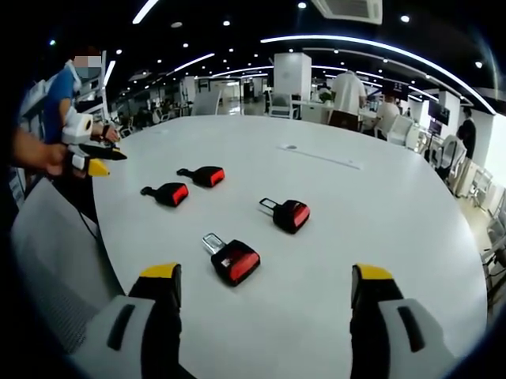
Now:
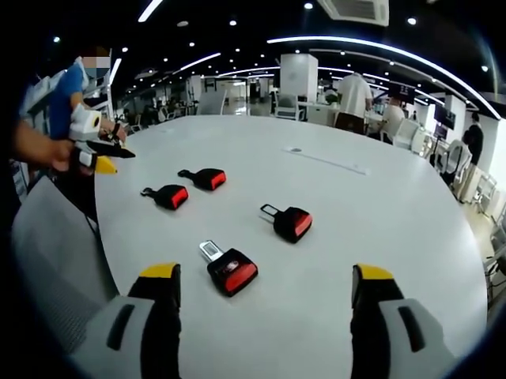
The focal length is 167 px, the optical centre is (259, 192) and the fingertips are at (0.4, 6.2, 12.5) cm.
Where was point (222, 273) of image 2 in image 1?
[226, 263]
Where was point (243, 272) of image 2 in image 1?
[246, 262]
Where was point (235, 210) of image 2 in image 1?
[234, 205]
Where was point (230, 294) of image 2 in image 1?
[234, 283]
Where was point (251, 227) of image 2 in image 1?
[251, 220]
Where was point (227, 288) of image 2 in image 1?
[231, 277]
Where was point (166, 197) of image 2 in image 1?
[166, 194]
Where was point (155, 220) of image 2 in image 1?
[155, 218]
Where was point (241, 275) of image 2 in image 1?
[244, 264]
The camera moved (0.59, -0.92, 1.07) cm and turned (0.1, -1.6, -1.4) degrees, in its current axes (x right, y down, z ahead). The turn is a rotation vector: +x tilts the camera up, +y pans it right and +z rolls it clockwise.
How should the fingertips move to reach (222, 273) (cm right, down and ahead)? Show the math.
In image 1: (226, 263)
Lens distortion: too large to triangulate
Depth by eye ≈ 16.9 cm
Right of the camera ≈ -4.1 cm
Down from the camera ≈ 9.1 cm
Offset = (right, down, depth) - fingertips = (-4.1, 9.1, 16.9) - (0.4, 6.2, 12.5) = (-4.5, 2.9, 4.4) cm
Between the fingers? no
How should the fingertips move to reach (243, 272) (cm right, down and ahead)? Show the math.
In image 1: (246, 262)
Lens distortion: too large to triangulate
Depth by eye ≈ 17.5 cm
Right of the camera ≈ -1.8 cm
Down from the camera ≈ 9.2 cm
Offset = (right, down, depth) - fingertips = (-1.8, 9.2, 17.5) - (0.4, 6.2, 12.5) = (-2.2, 3.0, 5.0) cm
Between the fingers? no
